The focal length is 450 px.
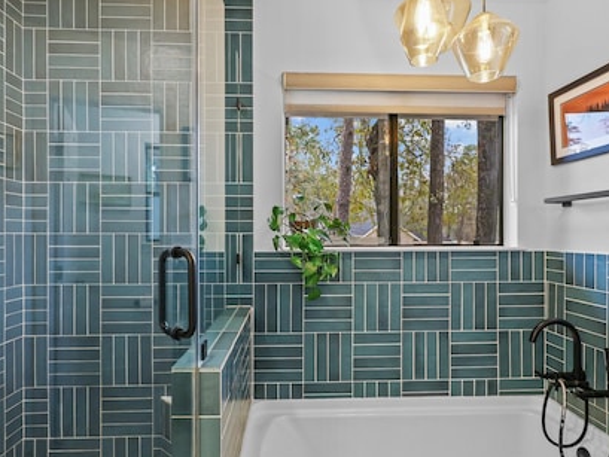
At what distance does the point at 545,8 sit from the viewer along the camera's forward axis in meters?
2.26

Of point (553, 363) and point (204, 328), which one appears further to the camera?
point (553, 363)

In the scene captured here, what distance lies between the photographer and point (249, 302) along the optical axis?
7.18 feet

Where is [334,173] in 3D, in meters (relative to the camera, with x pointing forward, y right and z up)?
(2.31, 0.15, 0.28)

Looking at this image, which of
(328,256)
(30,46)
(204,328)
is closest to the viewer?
(30,46)

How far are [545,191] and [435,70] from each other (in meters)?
0.82

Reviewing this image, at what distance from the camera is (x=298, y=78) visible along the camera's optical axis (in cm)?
218

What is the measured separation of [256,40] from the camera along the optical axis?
2.20 metres

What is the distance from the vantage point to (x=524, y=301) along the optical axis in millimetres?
2247

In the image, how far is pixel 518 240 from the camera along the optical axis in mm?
2271

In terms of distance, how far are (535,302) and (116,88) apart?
2092mm

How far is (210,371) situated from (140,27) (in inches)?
37.5

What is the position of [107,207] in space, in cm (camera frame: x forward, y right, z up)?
(116, -50, 5)

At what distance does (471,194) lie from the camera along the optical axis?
2371 mm

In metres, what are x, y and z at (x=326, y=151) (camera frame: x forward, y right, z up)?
(2.31, 0.12, 0.40)

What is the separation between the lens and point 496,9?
2255 millimetres

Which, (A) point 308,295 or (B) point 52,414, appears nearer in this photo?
(B) point 52,414

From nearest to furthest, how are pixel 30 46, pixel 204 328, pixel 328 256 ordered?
pixel 30 46 → pixel 204 328 → pixel 328 256

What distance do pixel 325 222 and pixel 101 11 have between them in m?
1.28

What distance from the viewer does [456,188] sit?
7.75ft

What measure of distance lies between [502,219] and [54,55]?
83.1 inches

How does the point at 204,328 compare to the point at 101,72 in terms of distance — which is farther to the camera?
the point at 204,328

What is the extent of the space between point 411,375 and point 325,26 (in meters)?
1.77
